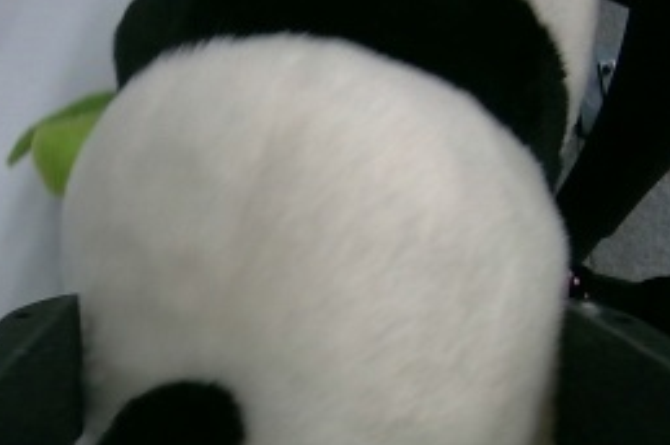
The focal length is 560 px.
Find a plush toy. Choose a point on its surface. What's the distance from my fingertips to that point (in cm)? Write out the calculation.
Where the fingertips would meet: at (309, 324), depth ≈ 11.4 cm
Plush toy: at (316, 244), depth ≈ 9.7 cm
Ahead = object depth − fingertip depth = 9.7 − 11.4 = -1.7 cm
Right of the fingertips ≈ 0.0 cm
Down from the fingertips ≈ -1.5 cm
Total distance = √(ahead² + right² + down²) = √((-1.7)² + 0.0² + (-1.5)²) = 2.3 cm
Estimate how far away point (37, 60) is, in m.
0.25
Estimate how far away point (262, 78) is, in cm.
10.6
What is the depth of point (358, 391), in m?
0.09
